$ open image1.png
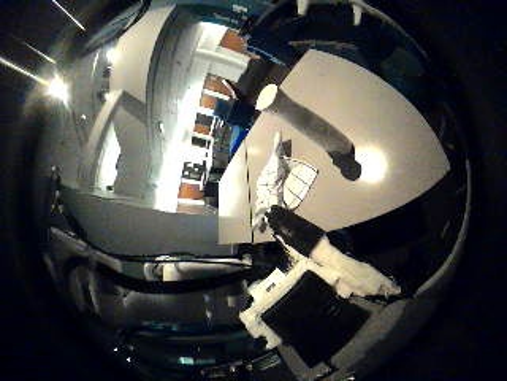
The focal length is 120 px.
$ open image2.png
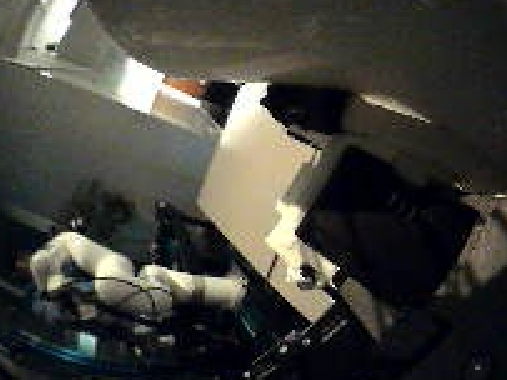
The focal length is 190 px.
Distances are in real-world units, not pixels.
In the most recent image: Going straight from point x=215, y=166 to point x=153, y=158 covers 1172 mm.
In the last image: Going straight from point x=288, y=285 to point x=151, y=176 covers 2077 mm.
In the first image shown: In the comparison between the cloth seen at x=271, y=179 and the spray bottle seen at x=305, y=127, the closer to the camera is the spray bottle.
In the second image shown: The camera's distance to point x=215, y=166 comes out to 1176 mm.
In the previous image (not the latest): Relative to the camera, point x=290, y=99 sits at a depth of 177 mm.
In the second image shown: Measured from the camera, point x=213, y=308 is 601 mm away.
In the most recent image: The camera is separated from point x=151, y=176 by 2007 mm.
